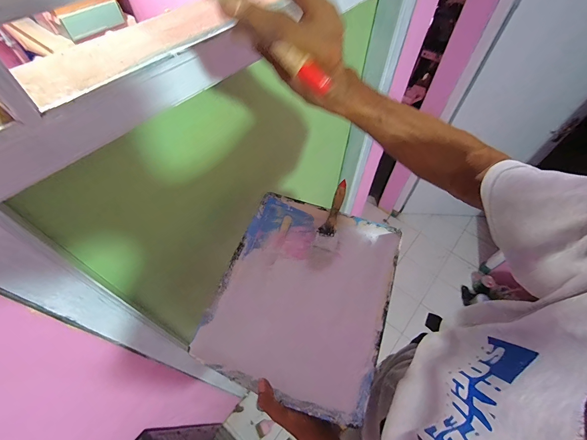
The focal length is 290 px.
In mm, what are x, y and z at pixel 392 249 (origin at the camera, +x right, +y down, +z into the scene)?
(200, 59, 585)

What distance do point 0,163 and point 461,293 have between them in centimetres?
284.7

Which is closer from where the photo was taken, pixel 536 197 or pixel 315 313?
pixel 536 197

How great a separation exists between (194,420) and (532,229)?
127.8cm

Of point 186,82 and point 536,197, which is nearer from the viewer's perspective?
point 536,197

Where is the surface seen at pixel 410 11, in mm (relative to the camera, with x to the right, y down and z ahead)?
(280, -502, 692)

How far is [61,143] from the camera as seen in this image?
26.4 centimetres

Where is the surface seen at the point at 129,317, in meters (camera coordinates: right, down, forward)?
(-0.274, 0.164, 0.482)

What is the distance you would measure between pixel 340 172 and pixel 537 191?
37.57 inches

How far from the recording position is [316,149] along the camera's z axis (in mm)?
1185

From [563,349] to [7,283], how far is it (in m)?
0.495

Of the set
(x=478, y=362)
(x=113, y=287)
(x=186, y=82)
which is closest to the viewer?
(x=478, y=362)

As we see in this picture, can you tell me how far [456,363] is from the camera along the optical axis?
32.1 cm

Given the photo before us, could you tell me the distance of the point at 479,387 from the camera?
0.260m

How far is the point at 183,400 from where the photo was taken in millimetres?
1107

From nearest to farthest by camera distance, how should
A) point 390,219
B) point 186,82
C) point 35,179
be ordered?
1. point 35,179
2. point 186,82
3. point 390,219

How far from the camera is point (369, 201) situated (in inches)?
113.22

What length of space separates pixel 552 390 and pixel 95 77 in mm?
452

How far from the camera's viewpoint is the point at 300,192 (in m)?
1.277

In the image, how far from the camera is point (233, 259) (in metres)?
0.560

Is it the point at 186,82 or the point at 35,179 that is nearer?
the point at 35,179

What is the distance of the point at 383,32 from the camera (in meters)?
0.733

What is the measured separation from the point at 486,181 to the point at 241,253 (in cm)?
42.2
